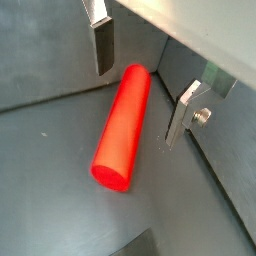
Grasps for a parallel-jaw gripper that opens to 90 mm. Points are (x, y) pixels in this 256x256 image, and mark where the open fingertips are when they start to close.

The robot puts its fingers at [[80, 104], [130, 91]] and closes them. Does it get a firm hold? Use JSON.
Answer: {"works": false, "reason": "finger_hits_object"}

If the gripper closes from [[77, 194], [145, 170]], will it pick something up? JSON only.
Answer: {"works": false, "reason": "slips"}

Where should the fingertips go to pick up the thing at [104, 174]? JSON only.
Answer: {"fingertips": [[105, 115], [148, 130]]}

